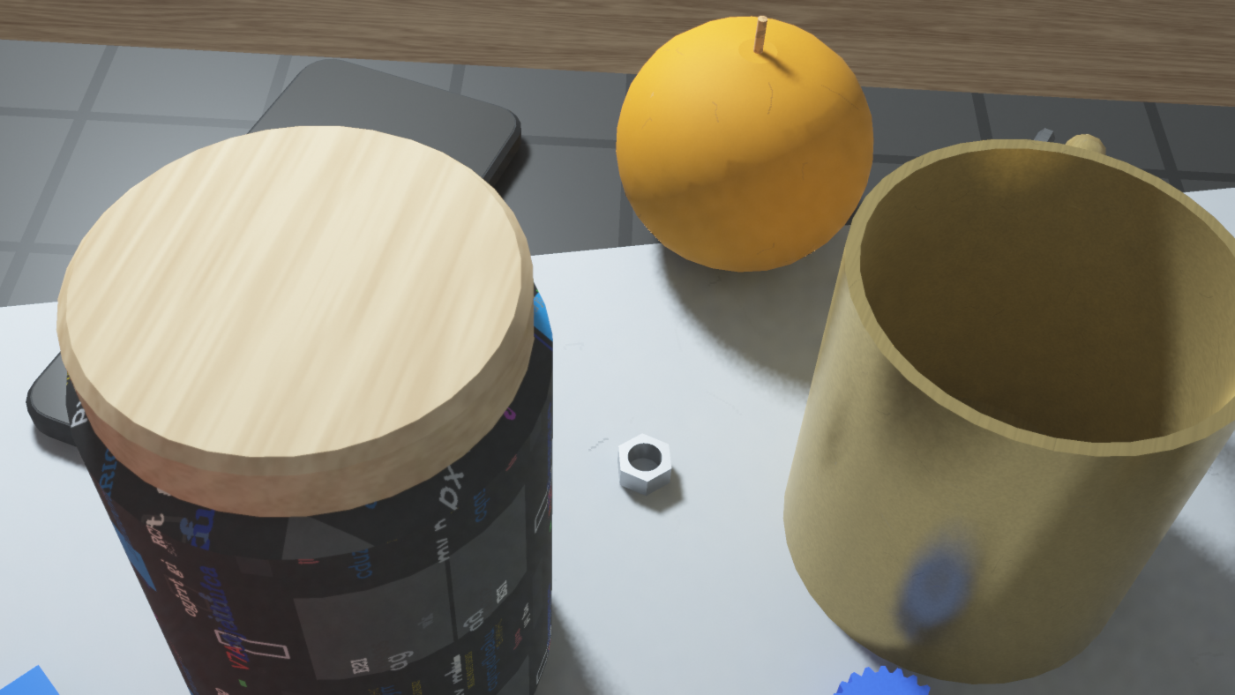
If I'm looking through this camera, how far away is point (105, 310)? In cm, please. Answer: 21.3 centimeters.
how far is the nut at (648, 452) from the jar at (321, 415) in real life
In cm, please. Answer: 15.6 centimeters.
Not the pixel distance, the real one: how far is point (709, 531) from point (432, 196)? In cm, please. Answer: 13.8 centimeters.
